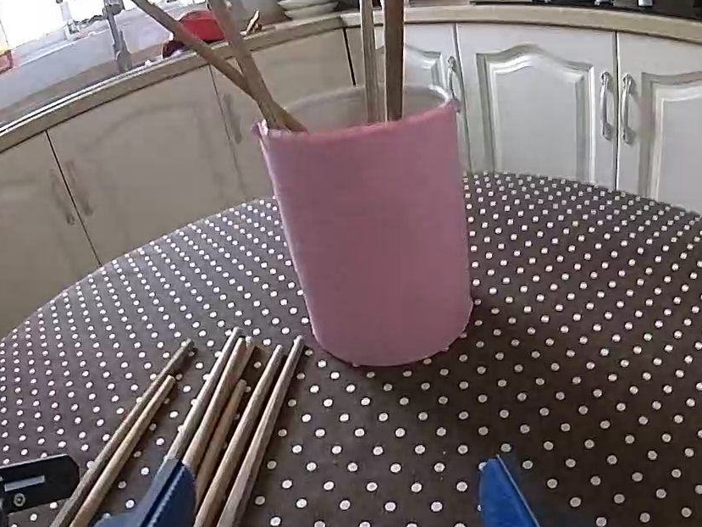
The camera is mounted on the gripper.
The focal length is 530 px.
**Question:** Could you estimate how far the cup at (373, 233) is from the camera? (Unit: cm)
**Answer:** ~20.7 centimeters

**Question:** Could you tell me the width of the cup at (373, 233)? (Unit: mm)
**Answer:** ~80 millimeters

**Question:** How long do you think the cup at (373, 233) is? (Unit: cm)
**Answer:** ~13.1 centimeters

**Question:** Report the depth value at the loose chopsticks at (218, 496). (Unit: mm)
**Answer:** ~198 millimeters

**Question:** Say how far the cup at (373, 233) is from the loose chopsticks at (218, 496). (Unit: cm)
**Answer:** ~12.2 centimeters

